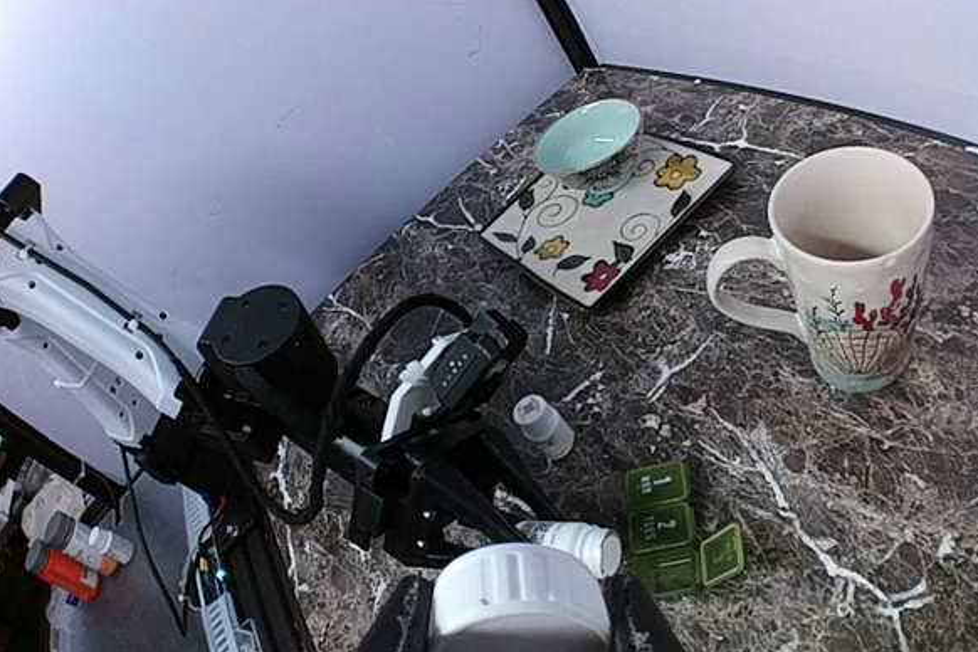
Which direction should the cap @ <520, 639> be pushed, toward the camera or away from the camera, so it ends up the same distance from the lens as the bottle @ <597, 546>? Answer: away from the camera
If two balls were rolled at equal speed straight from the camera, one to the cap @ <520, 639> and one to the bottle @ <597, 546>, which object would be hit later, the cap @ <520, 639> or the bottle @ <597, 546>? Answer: the bottle
